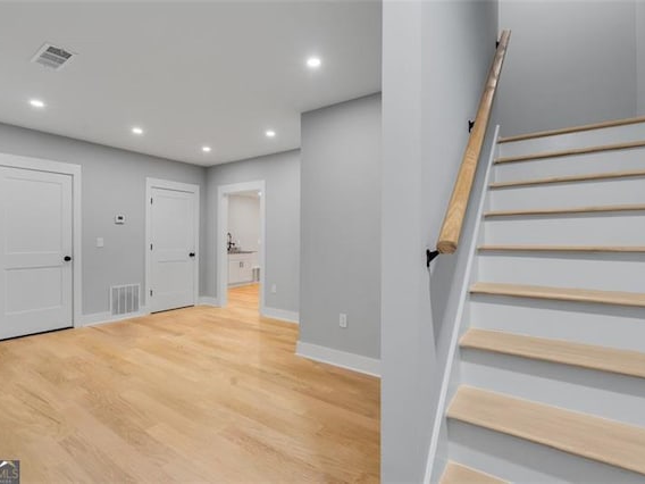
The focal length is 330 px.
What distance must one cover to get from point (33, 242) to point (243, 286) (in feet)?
15.8

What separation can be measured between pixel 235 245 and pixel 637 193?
26.7 ft

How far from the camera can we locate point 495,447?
120 cm

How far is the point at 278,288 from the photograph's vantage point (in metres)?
5.09

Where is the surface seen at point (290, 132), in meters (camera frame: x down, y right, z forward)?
(-1.42, -0.43, 4.26)

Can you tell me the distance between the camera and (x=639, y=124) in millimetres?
2182

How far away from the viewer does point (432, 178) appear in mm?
1278

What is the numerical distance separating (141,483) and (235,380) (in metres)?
1.23

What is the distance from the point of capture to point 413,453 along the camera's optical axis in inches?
44.2

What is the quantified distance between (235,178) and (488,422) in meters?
5.31

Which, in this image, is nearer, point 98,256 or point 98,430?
point 98,430

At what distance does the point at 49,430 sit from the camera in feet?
6.74

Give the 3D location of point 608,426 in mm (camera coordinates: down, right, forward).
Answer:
(639, 985, 1171)

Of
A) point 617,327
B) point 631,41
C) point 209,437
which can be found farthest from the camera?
point 631,41

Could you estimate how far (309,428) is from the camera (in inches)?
83.5

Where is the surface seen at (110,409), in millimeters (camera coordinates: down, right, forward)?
(1206, -1527, 2320)

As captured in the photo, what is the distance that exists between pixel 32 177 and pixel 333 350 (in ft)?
14.1

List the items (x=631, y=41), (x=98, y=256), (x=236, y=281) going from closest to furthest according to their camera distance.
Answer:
(x=631, y=41) → (x=98, y=256) → (x=236, y=281)

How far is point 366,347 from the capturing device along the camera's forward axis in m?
3.14

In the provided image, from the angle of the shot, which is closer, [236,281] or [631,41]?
[631,41]

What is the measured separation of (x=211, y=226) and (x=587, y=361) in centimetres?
574

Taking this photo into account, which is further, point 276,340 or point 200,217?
point 200,217

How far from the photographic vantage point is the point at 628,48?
2.91 metres
